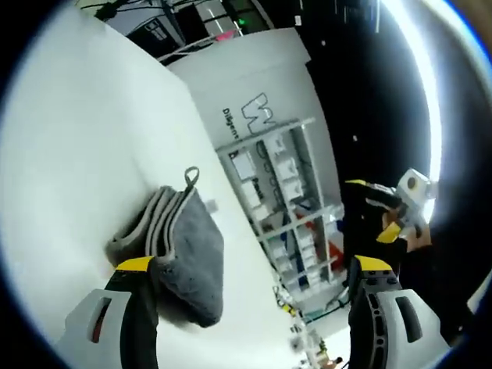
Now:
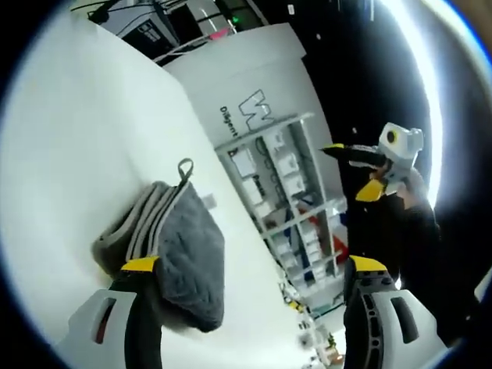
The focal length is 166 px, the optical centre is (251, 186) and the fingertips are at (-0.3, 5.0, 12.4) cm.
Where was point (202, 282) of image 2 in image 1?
[205, 282]
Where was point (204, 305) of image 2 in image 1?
[206, 302]
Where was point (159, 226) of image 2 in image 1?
[170, 229]
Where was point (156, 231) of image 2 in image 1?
[169, 234]
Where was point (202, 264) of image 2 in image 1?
[205, 265]
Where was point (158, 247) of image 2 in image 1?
[173, 249]
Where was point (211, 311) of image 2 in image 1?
[213, 308]
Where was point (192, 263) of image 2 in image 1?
[197, 264]
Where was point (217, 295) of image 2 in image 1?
[217, 294]
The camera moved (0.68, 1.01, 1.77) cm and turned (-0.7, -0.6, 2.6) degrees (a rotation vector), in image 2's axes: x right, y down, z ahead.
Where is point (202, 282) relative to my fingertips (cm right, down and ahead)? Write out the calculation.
Match in image 1: (205, 282)
Lens distortion: too large to triangulate
Depth ~ 15.6 cm
Right of the camera ~ -5.5 cm
Down from the camera ~ 10.6 cm
From the fingertips = (right, down, depth) - fingertips = (-5.5, 10.6, 15.6) - (-0.3, 5.0, 12.4) = (-5.2, 5.6, 3.2) cm
Would closing now pinch that exact spot? no
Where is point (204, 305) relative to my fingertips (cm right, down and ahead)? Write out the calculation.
Match in image 1: (206, 302)
Lens distortion: too large to triangulate
Depth ~ 13.6 cm
Right of the camera ~ -5.0 cm
Down from the camera ~ 12.4 cm
From the fingertips = (right, down, depth) - fingertips = (-5.0, 12.4, 13.6) - (-0.3, 5.0, 12.4) = (-4.7, 7.4, 1.2) cm
Would closing now pinch that exact spot? no
